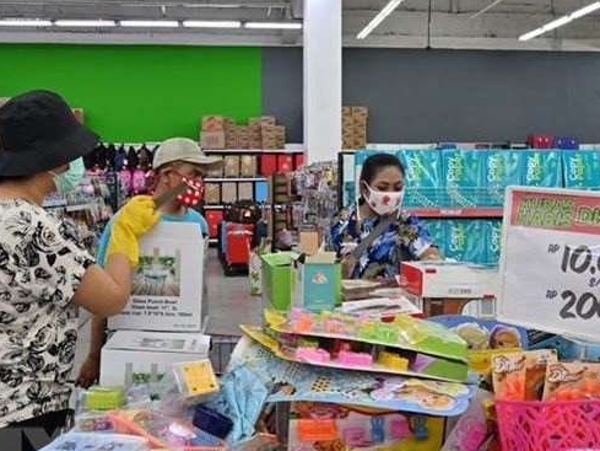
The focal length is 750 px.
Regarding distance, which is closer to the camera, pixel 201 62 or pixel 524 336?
pixel 524 336

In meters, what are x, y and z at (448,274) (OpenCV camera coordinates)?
(0.43, 0.14, 2.19)

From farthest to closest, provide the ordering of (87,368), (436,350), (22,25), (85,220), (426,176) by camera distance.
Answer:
(22,25) > (85,220) > (426,176) > (87,368) > (436,350)

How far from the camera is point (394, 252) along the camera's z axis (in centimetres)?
329

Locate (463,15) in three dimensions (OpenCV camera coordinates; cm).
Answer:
(368, -473, 1705)

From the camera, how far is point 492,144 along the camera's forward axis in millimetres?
16980

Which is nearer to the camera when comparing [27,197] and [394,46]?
[27,197]

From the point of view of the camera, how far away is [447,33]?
17.1 meters

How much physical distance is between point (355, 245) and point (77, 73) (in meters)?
14.7

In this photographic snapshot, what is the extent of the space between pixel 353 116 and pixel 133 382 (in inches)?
569

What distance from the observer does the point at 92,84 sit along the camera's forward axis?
16.8 meters

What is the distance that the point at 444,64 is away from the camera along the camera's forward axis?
1740 centimetres

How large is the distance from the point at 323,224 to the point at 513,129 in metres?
11.3

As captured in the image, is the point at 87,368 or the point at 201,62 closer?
the point at 87,368

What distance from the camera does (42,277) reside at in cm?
178

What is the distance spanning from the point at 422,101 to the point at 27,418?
16.3m

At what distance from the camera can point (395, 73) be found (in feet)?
56.7

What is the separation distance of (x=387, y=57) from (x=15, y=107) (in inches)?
630

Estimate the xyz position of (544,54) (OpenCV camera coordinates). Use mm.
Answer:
(5737, -4005, 17710)

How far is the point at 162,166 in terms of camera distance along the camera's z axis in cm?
284

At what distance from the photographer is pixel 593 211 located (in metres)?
1.67

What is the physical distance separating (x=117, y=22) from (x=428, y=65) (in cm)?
720

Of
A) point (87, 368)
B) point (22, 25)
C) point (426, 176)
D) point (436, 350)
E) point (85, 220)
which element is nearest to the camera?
point (436, 350)
